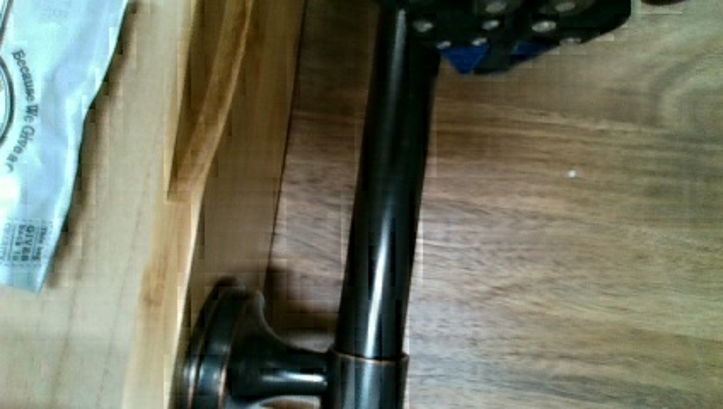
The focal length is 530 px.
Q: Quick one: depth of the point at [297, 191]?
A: about 23.5 cm
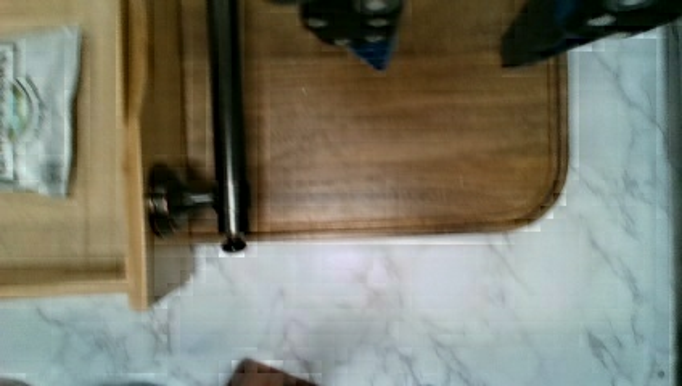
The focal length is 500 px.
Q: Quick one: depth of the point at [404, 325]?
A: about 42.0 cm
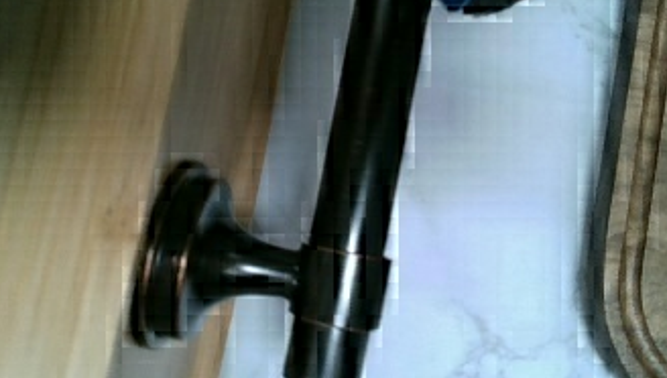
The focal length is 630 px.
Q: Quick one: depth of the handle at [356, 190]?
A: about 15.8 cm
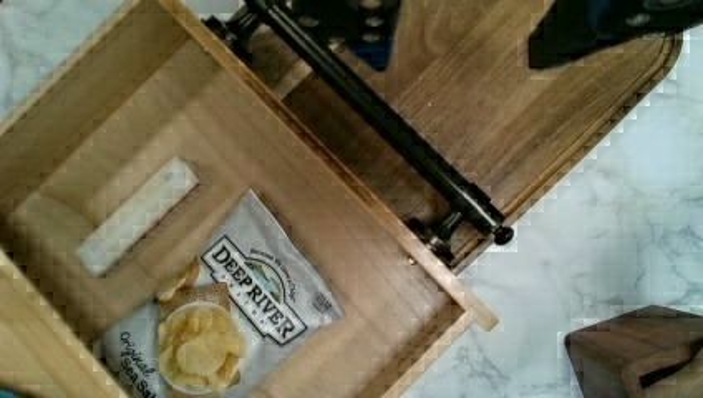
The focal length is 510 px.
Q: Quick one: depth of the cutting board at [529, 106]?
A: about 44.9 cm
